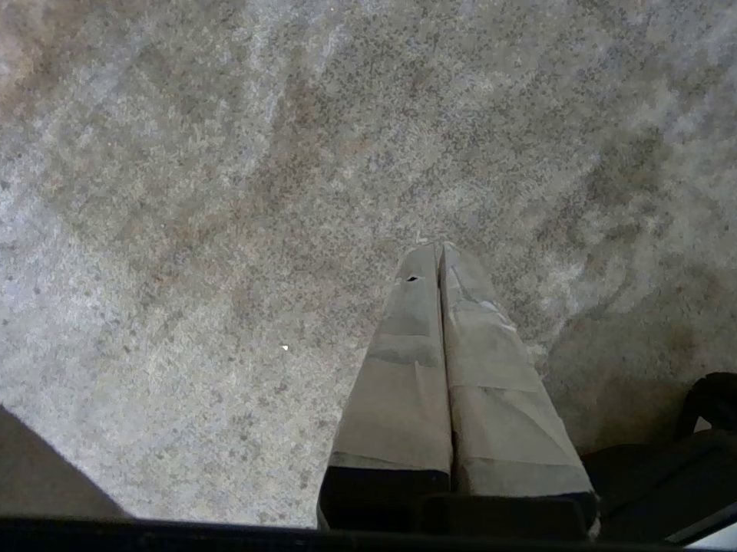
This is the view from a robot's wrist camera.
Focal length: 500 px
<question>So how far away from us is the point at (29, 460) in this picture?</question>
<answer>574 mm</answer>
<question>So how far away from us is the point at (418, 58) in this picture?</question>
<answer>473 mm</answer>
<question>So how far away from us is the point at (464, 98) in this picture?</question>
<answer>476 mm</answer>
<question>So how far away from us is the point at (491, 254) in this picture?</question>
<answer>501 mm</answer>
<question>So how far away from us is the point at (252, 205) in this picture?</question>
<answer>507 mm</answer>
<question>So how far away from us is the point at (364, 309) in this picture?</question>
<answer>519 mm</answer>
